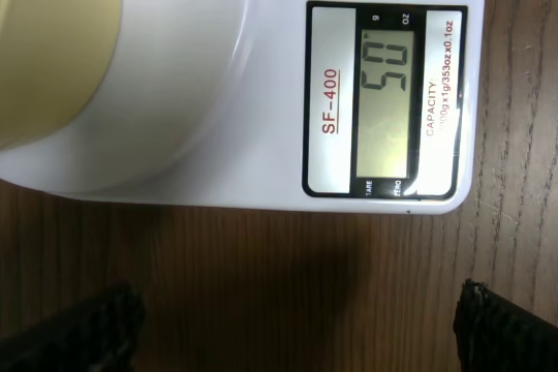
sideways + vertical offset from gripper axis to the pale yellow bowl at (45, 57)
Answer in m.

0.059 left, 0.065 up

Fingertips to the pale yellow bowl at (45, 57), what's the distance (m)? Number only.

0.089

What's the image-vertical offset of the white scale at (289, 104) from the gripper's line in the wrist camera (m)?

0.046 up

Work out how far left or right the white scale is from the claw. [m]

0.003 left

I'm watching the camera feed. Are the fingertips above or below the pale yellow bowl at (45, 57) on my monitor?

below

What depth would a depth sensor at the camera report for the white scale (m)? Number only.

0.119

